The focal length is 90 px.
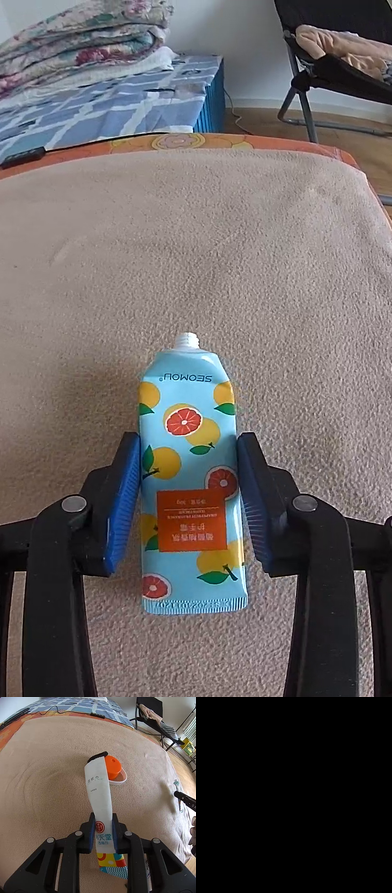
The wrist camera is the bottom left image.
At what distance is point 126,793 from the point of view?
6.77 inches

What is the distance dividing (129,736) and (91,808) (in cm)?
28.7

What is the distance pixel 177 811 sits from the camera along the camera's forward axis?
20.9cm

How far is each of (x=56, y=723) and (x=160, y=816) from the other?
1.260ft

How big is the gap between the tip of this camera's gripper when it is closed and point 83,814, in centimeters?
2.9

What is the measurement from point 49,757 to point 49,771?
0.033 metres

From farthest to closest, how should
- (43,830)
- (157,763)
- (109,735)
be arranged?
(157,763) → (109,735) → (43,830)

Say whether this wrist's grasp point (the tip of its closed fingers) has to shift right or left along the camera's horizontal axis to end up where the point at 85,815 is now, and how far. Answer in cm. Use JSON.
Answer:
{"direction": "left", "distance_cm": 2.6}

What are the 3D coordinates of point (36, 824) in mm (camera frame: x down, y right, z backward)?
(43, -91, -110)

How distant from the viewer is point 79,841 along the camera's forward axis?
7.2 centimetres

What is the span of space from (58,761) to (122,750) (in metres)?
0.166

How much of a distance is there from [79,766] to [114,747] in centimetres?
11.9

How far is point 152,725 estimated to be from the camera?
576mm

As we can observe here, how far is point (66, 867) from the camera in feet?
0.141

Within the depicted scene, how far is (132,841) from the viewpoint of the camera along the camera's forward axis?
66 mm

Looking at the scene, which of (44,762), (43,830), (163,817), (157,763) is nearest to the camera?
(43,830)

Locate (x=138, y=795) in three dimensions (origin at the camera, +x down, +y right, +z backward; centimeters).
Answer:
(0.0, 8.3, -17.9)

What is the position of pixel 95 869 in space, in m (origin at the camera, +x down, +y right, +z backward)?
(0.112, -0.005, -0.108)

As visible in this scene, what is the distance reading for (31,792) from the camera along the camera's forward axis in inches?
4.85

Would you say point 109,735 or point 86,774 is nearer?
point 86,774

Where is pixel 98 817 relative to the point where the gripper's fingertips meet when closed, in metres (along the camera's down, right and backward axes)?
(-0.006, -0.006, 0.027)

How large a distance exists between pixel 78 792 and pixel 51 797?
0.043 metres

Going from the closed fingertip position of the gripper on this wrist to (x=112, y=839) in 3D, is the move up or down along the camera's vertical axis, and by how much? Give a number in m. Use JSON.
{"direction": "down", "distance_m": 0.022}

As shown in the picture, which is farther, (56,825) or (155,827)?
(155,827)

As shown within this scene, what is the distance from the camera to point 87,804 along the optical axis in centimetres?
14.4

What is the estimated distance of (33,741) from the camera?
0.159m

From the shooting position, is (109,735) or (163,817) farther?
(109,735)
